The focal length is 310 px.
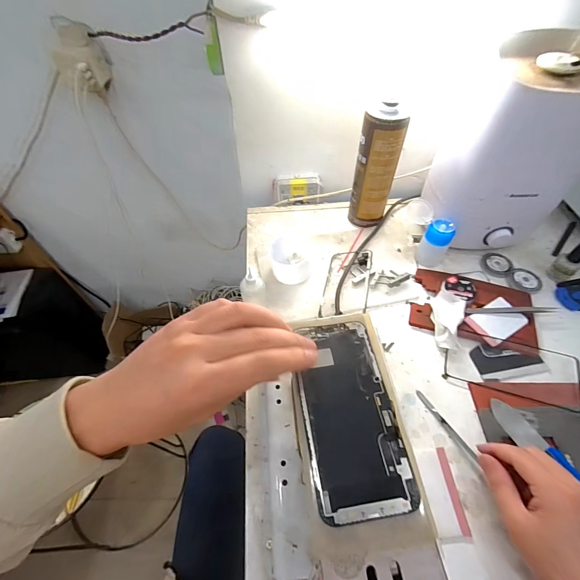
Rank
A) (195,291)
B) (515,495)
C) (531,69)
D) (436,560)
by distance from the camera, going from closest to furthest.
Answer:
1. (436,560)
2. (515,495)
3. (531,69)
4. (195,291)

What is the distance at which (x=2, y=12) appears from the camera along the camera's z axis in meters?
0.85

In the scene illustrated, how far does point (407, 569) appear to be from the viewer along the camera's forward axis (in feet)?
0.62

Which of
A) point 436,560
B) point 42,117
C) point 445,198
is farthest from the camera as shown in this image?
point 42,117

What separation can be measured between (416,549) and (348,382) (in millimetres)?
110

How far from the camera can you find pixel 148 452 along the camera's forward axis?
3.305 ft

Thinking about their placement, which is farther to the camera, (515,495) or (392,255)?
(392,255)

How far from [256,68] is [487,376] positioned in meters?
0.55

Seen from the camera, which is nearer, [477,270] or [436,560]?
[436,560]

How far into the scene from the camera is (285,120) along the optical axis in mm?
535

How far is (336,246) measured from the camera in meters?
0.55

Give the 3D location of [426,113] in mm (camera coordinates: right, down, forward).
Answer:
(211, -273, 482)

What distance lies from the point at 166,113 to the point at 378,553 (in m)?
0.80

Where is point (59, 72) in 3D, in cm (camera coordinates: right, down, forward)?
(-39.5, -37.3, 53.3)

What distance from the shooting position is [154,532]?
94.7 centimetres

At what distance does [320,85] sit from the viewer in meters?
0.50

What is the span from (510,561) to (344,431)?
244 mm

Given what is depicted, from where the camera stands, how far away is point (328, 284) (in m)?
0.50

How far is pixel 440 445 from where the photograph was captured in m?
0.36

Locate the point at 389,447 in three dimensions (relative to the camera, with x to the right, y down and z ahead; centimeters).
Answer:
(7.3, 11.5, 22.7)

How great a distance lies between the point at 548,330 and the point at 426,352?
18.8cm

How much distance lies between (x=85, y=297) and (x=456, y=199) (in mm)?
1228

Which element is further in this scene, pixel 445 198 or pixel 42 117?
pixel 42 117
